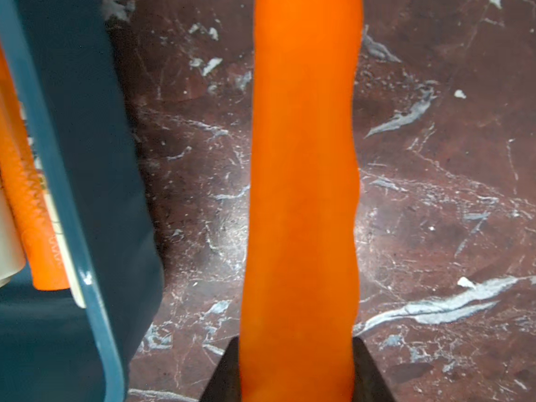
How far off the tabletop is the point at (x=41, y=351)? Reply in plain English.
Its height is 1.2 in.

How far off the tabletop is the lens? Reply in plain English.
It's 6.4 in up.

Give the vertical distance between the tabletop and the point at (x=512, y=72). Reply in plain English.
Its height is 0.0 in.

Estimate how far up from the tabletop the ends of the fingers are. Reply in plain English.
The drop is 3.5 in.

